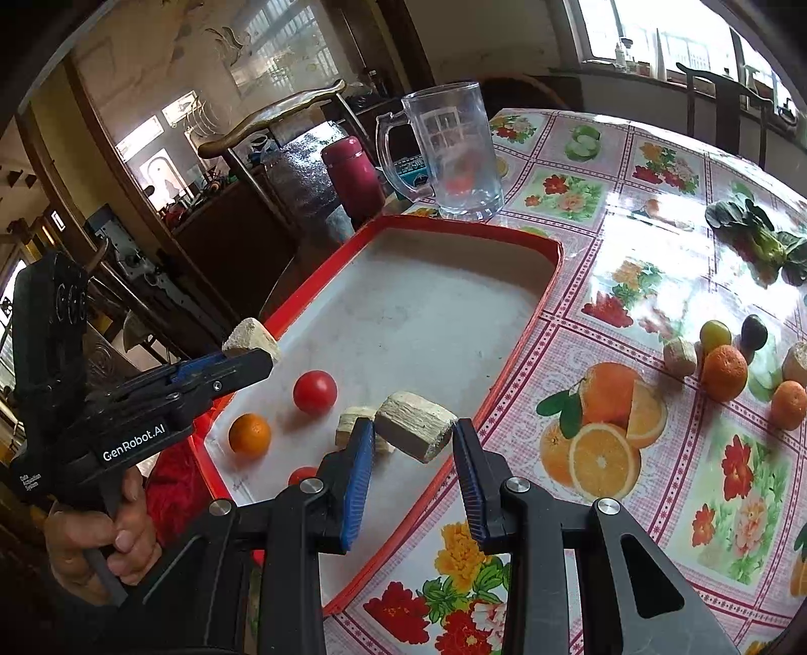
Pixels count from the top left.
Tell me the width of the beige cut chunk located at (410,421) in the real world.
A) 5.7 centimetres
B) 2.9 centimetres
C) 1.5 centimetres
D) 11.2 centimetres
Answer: B
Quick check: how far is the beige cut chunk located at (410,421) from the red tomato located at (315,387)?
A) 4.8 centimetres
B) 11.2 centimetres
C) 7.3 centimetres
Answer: B
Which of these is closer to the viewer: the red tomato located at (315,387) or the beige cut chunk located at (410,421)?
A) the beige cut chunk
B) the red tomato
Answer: A
